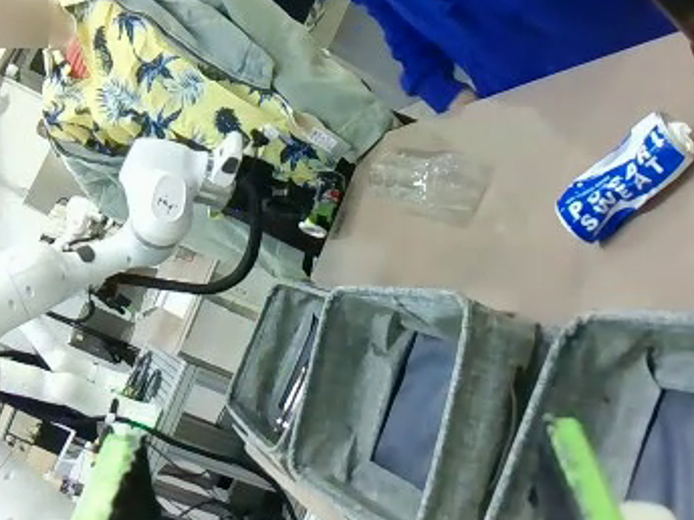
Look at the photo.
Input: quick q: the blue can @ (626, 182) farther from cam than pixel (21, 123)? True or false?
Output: False.
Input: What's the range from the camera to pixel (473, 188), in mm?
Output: I'd say 885 millimeters.
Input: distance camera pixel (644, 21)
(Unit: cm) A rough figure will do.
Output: Roughly 78 centimeters from the viewpoint.
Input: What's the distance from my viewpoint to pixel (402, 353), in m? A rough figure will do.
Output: I'd say 0.85 meters.
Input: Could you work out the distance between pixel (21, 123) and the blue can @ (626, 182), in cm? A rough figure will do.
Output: The distance is about 580 centimeters.
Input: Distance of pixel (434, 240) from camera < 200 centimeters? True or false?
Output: True.
